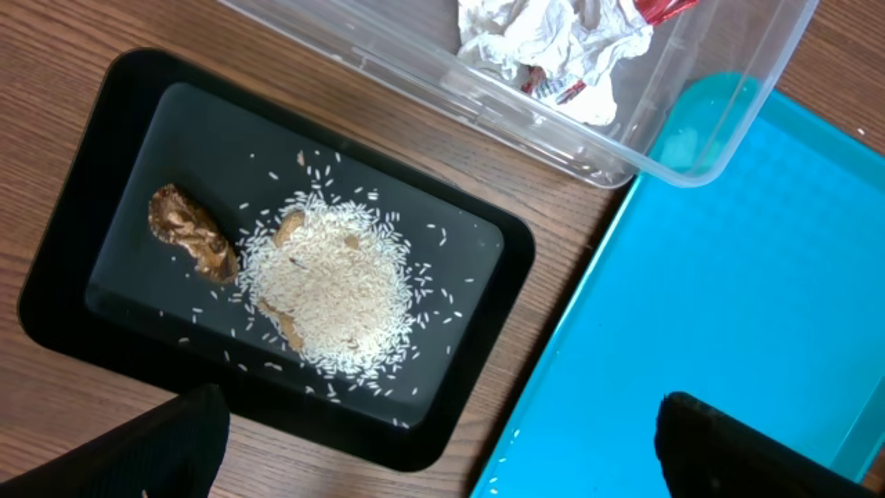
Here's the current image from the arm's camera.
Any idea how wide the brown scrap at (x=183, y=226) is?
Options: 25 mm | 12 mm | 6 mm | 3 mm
25 mm
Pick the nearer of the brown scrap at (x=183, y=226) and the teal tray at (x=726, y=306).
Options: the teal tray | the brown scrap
the brown scrap
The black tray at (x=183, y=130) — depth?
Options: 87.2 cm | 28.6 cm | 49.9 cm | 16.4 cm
28.6 cm
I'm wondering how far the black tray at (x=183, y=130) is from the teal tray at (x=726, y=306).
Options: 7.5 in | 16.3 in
16.3 in
